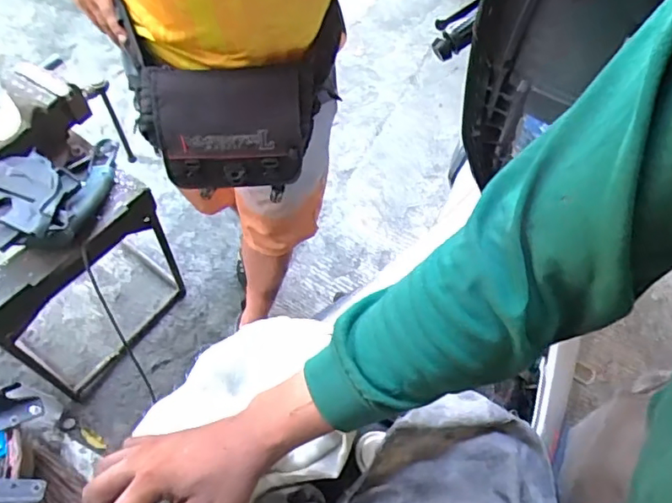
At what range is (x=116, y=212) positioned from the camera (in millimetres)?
1085

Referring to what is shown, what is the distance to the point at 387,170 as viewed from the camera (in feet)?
5.64

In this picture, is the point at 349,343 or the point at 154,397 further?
the point at 154,397

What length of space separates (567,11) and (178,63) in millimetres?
560

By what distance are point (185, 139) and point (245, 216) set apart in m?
0.34

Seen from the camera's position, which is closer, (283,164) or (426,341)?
(426,341)

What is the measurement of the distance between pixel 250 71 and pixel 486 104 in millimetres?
350

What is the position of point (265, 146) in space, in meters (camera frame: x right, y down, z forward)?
(-0.105, -0.156, 0.825)

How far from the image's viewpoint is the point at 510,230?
35.6 centimetres

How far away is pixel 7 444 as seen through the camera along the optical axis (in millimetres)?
1035

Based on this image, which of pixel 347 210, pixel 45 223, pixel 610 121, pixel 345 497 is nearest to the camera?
pixel 610 121

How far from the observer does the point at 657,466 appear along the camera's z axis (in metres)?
0.36

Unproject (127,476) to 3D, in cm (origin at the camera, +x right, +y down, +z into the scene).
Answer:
(-15.9, 17.1, 42.3)

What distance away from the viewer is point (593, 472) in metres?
0.53

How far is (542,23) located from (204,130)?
0.47 metres

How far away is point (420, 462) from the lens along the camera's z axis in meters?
0.57

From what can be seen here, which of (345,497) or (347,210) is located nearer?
(345,497)

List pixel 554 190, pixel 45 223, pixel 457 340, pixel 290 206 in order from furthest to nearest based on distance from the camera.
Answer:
pixel 290 206 → pixel 45 223 → pixel 457 340 → pixel 554 190

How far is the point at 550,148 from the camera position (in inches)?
13.13

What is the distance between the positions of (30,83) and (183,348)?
71.6 centimetres

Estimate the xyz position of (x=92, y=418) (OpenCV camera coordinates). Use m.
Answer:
(-0.587, 0.402, 1.341)

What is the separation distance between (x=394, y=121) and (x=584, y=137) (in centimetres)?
155.0

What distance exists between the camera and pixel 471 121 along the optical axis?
655 millimetres
